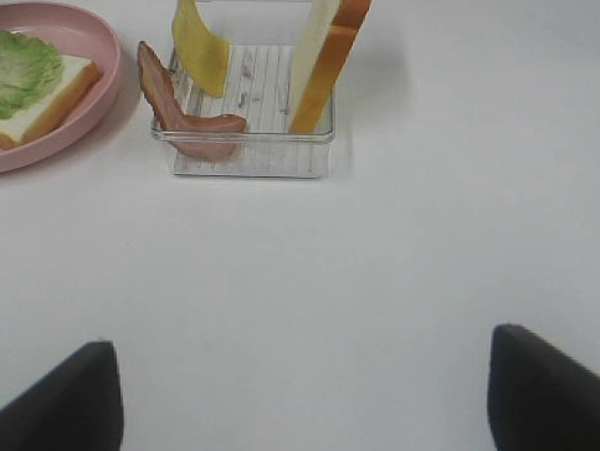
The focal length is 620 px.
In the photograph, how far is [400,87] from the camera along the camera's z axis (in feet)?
1.77

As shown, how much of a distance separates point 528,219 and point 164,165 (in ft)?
0.90

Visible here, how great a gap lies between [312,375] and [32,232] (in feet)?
0.74

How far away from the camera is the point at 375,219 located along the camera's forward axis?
17.64 inches

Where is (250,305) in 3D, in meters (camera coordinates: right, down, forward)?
(-0.032, 0.052, 0.404)

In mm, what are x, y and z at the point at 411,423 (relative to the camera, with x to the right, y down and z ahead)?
(63, 111, 354)

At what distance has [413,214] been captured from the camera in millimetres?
451

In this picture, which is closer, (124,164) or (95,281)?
(95,281)

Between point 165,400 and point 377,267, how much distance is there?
0.16 metres

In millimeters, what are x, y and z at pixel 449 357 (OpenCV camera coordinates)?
(90, 80, 379)

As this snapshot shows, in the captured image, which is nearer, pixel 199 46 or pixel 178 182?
pixel 178 182

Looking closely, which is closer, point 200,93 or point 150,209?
point 150,209

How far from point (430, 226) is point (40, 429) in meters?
0.38

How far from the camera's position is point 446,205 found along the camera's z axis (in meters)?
0.46

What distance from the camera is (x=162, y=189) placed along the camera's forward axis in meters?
0.47

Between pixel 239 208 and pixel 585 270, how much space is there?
9.52 inches

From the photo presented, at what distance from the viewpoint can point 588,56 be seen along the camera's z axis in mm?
563

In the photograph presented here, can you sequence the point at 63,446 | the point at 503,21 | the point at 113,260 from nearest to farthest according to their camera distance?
1. the point at 63,446
2. the point at 113,260
3. the point at 503,21

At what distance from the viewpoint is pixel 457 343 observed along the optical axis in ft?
1.26

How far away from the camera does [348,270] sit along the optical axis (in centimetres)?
42.0

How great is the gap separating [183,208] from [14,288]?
12.5 cm

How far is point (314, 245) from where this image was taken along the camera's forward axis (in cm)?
43.4

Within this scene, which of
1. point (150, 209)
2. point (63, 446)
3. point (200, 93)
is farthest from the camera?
point (200, 93)
